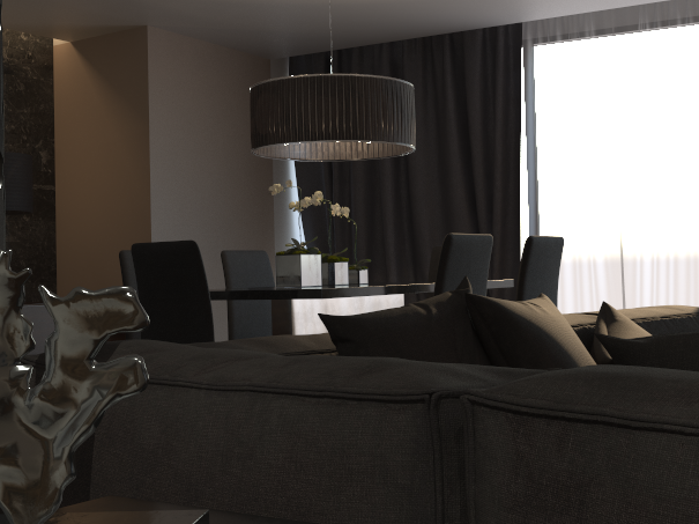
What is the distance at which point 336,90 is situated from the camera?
4.60 metres

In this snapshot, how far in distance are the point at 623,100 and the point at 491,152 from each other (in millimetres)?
1021

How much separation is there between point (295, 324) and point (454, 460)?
3.42 meters

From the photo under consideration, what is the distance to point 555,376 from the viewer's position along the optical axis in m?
1.14

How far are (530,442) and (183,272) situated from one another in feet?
10.1

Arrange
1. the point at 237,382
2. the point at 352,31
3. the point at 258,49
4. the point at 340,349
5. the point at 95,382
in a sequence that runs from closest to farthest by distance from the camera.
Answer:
1. the point at 95,382
2. the point at 237,382
3. the point at 340,349
4. the point at 352,31
5. the point at 258,49

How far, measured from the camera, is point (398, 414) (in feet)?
4.07

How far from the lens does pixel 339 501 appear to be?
1284 mm

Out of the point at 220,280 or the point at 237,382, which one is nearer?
the point at 237,382

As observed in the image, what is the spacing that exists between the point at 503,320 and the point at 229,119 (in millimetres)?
5527

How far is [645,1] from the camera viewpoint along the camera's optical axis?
632cm

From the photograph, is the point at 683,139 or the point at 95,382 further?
the point at 683,139

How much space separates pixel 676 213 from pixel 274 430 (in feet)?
19.1

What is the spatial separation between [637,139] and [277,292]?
3714 millimetres

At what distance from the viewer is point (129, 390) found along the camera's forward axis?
3.07 feet

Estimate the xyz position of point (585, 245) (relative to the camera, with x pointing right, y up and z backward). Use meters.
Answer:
(1.67, 0.11, -7.10)

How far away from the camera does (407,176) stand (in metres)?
7.69

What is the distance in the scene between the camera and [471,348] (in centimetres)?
223

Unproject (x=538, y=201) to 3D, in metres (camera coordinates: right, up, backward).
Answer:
(1.37, 0.44, -7.28)

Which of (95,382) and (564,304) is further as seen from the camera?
(564,304)

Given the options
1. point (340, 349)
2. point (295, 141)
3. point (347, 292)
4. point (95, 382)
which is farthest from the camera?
point (295, 141)

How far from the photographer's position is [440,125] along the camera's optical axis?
7483 mm

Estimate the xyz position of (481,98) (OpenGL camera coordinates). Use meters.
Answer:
(0.96, 1.18, -7.29)
